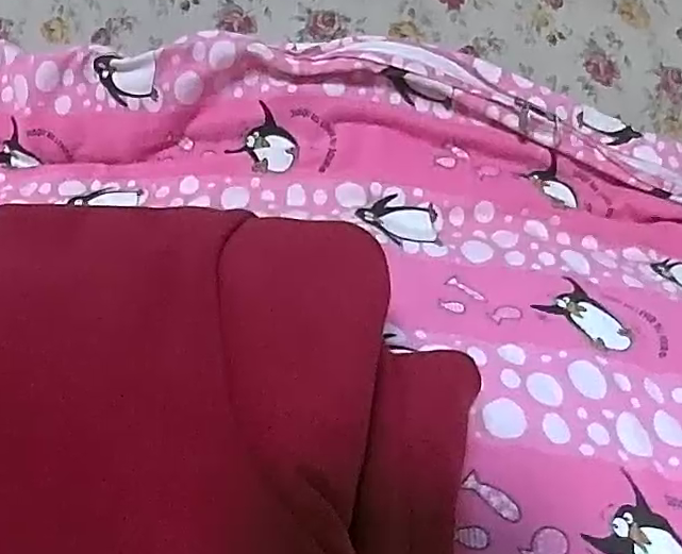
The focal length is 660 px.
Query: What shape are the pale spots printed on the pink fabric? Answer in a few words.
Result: Rounded, mostly ovals
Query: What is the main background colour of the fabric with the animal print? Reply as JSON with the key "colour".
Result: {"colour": "pink"}
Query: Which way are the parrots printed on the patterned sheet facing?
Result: The birds printed on the sheet are penguins, not parrots, and they face various ways.
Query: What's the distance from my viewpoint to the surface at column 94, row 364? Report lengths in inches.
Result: Depth: 6.9 inches.
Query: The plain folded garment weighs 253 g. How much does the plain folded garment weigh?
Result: The plain folded garment weighs 253 g.
